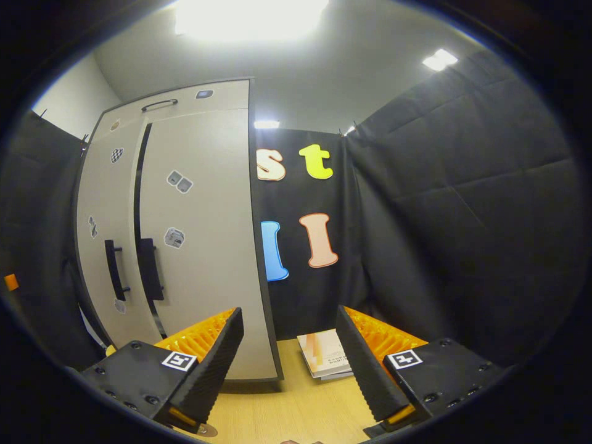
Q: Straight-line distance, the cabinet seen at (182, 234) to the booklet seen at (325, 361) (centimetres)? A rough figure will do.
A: 57 cm
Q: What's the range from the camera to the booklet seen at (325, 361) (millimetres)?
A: 463 mm
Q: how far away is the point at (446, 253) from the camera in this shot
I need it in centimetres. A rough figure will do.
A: 58 cm
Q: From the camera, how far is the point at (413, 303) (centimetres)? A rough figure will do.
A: 70 cm
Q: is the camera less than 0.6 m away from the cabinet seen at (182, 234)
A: yes
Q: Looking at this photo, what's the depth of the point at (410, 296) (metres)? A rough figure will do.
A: 0.73 m
